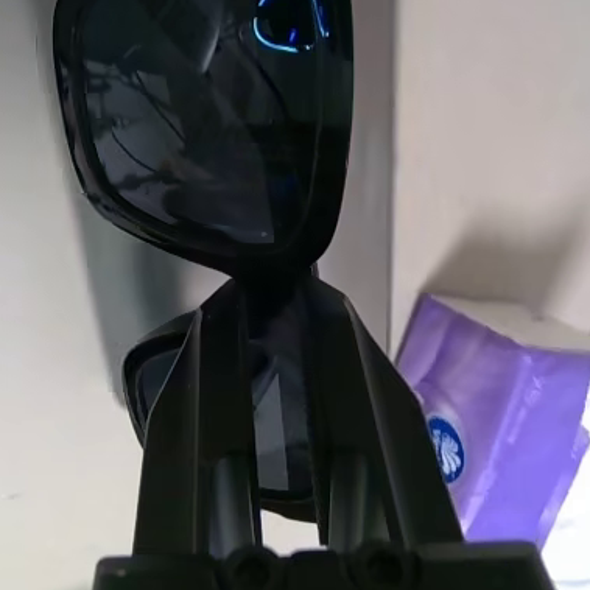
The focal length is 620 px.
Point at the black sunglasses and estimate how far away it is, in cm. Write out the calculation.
Position in the image: (207, 98)
Opposite edges: (56, 84), (352, 84)
Size in the image = 352 - 56 = 296 px
Actual size ≈ 5.7 cm
Depth = focal length × actual size / size in the image = 620 × 5.7 / 296 = 11.9 cm
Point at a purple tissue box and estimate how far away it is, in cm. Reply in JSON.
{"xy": [500, 424], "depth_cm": 24.5}
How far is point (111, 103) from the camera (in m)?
0.117
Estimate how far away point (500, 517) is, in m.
0.241
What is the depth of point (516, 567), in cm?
6.1
